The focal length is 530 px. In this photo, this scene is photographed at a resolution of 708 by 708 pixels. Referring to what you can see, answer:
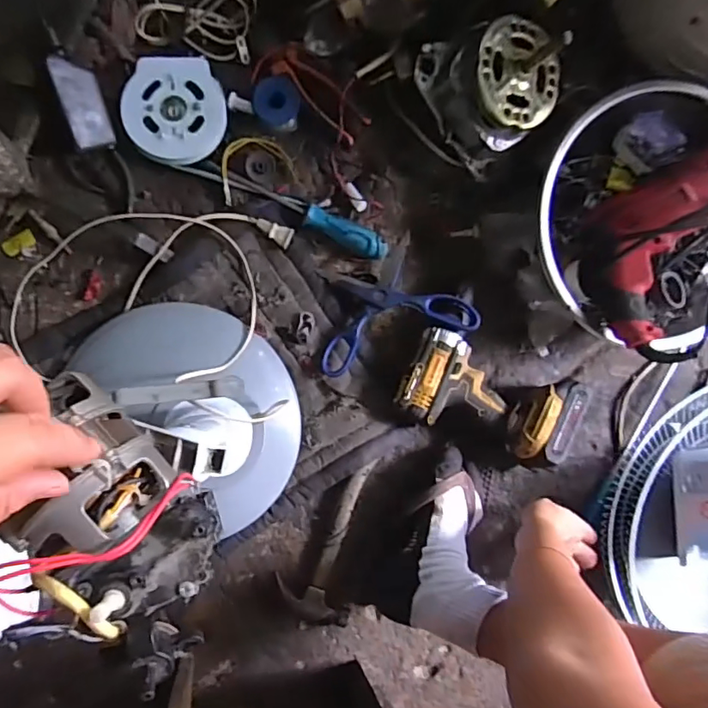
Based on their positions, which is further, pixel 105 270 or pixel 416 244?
pixel 416 244

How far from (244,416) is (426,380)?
0.225 meters

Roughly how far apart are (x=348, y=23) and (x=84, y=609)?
0.677 metres

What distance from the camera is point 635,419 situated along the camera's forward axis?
2.519 feet

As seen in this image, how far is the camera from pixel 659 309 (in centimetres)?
68.0

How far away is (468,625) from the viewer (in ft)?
1.745

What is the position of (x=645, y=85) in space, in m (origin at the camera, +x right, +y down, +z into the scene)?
(0.326, -0.295, 0.697)

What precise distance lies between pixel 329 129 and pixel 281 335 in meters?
0.258

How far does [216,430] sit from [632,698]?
17.17 inches

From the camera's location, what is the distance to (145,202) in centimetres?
66.8

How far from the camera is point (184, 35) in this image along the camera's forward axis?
684mm

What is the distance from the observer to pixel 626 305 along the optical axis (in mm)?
652

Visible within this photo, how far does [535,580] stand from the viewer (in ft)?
1.538

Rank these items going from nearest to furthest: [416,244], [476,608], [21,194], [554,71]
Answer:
[476,608], [21,194], [554,71], [416,244]

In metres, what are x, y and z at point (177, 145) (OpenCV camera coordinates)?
(-0.212, -0.240, 0.656)

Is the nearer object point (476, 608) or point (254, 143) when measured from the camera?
point (476, 608)

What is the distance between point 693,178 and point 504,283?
215mm

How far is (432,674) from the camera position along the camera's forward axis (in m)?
0.691

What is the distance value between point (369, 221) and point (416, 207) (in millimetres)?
67

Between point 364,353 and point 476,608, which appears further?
point 364,353

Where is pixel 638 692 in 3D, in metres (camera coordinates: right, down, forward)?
(0.176, 0.211, 0.318)

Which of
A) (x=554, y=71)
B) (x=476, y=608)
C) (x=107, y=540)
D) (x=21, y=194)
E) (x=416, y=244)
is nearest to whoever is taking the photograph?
(x=107, y=540)

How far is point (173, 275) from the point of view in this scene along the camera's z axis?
0.654m
